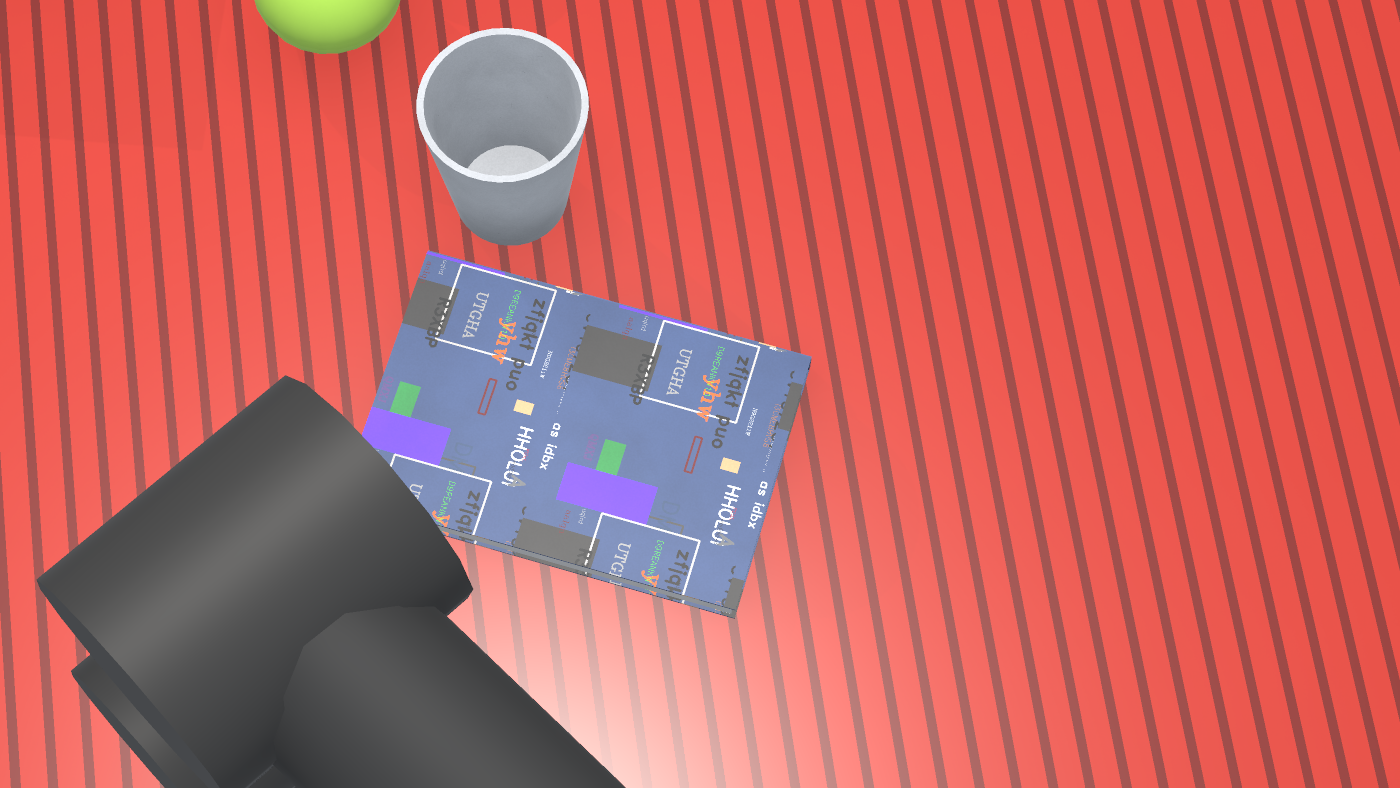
[request] Distance from the book at (586, 431) to pixel (948, 95)?
[reply] 0.23 m
[request] Tell me the distance from the viewpoint to the cup at (505, 130).
[reply] 1.30 m
[request] Is the separation between the book at (586, 431) and the camera under 2 m? (yes/no)
[reply] yes
[request] Estimate how far from the lens pixel (731, 426) is.
[reply] 1.25 m
